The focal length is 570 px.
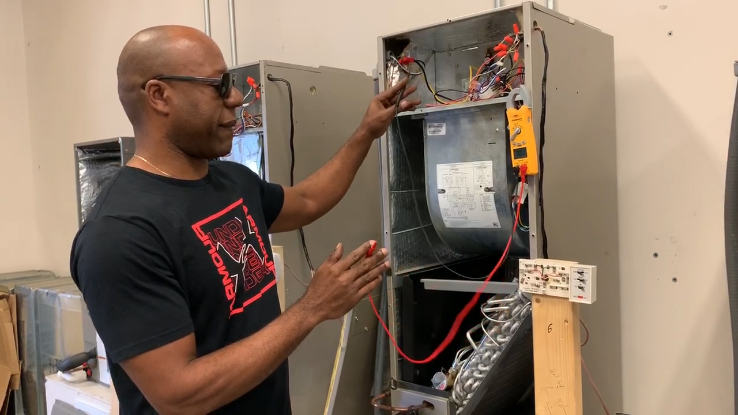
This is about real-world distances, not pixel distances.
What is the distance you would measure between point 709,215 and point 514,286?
0.63 meters

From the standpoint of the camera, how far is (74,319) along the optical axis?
8.58ft

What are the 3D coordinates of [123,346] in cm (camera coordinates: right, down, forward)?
(-39, 22, 91)

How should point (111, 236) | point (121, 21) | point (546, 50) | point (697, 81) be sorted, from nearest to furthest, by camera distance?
point (111, 236) → point (546, 50) → point (697, 81) → point (121, 21)

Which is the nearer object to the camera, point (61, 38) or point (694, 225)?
point (694, 225)

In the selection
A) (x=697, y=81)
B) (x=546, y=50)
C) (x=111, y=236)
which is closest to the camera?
(x=111, y=236)

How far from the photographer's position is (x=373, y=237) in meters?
1.80

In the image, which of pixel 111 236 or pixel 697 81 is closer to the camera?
pixel 111 236

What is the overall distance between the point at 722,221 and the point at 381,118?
88cm

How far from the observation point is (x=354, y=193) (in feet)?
5.71

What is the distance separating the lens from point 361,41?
6.81ft

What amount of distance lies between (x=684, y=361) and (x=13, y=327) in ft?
9.76

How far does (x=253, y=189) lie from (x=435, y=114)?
1.48ft

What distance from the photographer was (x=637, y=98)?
1.50 m

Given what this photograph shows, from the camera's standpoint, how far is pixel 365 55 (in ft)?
6.77

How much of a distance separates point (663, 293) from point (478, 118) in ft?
2.39

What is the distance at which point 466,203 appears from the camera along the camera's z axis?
4.07ft

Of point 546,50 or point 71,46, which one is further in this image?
point 71,46

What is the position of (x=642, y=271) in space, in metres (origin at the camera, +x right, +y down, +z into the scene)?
(0.73, 0.17, 1.52)

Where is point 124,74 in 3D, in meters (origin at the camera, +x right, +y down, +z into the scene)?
(-0.47, -0.26, 1.09)

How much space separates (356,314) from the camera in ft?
5.14

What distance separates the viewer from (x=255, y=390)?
3.73 feet

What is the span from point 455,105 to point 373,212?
66cm
